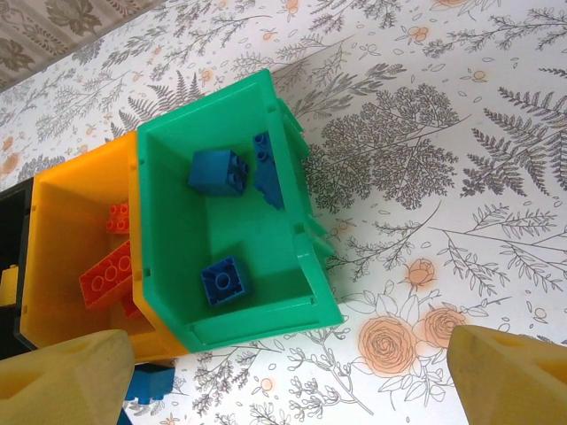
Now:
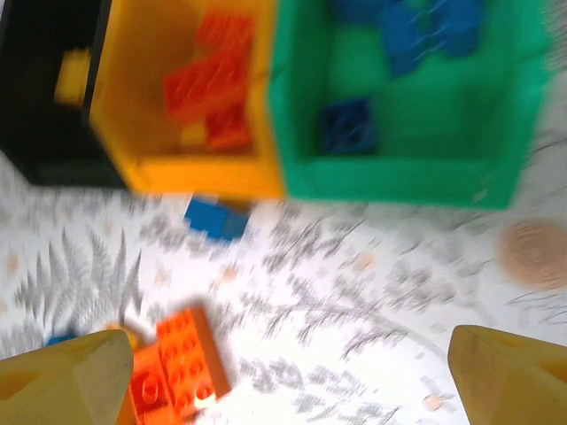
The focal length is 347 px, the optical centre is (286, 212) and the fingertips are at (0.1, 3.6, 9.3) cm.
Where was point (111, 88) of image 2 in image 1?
[34, 305]
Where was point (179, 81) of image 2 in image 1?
[92, 277]
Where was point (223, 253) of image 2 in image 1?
[161, 407]
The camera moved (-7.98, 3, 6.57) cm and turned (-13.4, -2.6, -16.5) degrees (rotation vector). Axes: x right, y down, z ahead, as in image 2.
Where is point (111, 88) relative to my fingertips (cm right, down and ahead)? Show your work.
Match in image 1: (34, 305)
Lens distortion: small
With the camera's turn undone = (34, 305) rotated by (13.4, 2.6, 16.5) degrees = (56, 152)
Parallax in y = 152 − 88 = 64 px
Pixels from centre = 152 − 212 = -60 px
Depth = (focal length × move down − pixels from centre × move ahead) / parallax = (347 × 3 − (-60) × 6.57) / 64 = (1041 − (-394.2)) / 64 = 1435.2 / 64 = 22.4 cm
Right of the camera ≈ -11.5 cm
Down from the camera ≈ -8.1 cm
From the fingertips = (right, down, depth) − fingertips = (-11.5, -8.1, 22.4) − (0.1, 3.6, 9.3) = (-11.6, -11.7, 13.1) cm
Is that point where the fingertips would close? no
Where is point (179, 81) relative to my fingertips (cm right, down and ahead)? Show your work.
Match in image 1: (92, 277)
Lens distortion: small
With the camera's turn undone = (92, 277) rotated by (13.4, 2.6, 16.5) degrees = (113, 142)
Parallax in x = 113 − 179 = -66 px
Pixels from centre = 113 − 286 = -173 px
Depth = (focal length × move right − pixels from centre × move ahead) / parallax = (347 × (-7.98) − (-173) × 6.57) / (-66) = (-2769.06 − (-1136.61)) / (-66) = -1632.45 / (-66) = 24.7 cm
Right of the camera = (x − centre x) × depth / focal length = (179 − 286) × 24.7 / 347 = -7.6 cm
Down from the camera = (y − centre y) × depth / focal length = (81 − 212) × 24.7 / 347 = -9.3 cm
From the fingertips = (right, down, depth) − fingertips = (-7.6, -9.3, 24.7) − (0.1, 3.6, 9.3) = (-7.7, -12.9, 15.4) cm
Is that point where the fingertips would close? no
